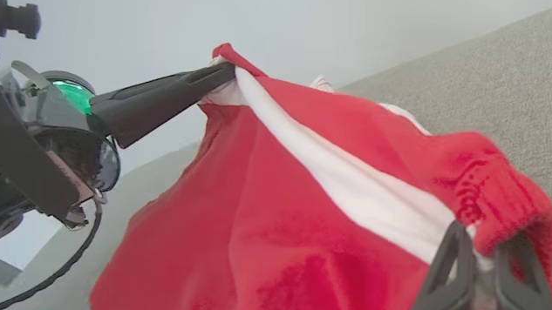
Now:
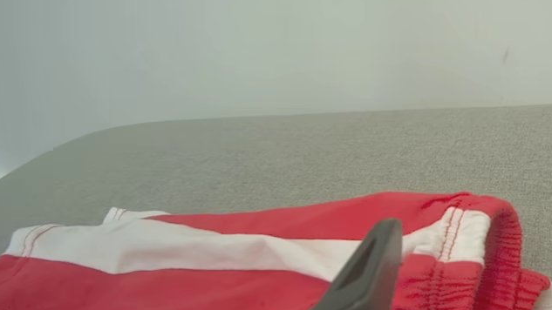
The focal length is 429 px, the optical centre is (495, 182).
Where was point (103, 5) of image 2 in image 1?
[79, 60]
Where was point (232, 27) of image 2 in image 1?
[193, 43]
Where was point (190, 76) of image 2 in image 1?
hidden
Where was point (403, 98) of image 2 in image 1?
[377, 64]
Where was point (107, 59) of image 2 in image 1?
hidden
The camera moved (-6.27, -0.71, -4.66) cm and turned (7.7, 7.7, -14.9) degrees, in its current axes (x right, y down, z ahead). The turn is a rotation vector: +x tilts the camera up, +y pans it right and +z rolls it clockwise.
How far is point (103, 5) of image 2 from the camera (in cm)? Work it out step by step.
Match in image 1: (79, 60)
Lens distortion: too large to triangulate
Estimated depth ≈ 60.1 cm
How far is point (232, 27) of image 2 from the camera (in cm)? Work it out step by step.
Match in image 1: (193, 43)
Lens distortion: too large to triangulate
Estimated depth ≈ 58.1 cm
